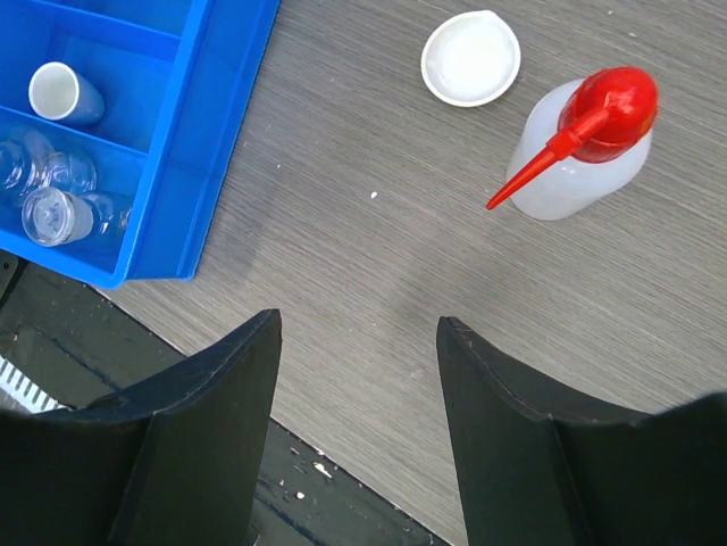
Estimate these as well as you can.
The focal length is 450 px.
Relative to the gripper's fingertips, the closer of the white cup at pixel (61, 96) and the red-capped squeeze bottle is the red-capped squeeze bottle.
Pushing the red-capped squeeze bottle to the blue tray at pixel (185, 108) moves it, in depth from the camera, farther
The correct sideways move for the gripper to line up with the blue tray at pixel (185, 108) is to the left.
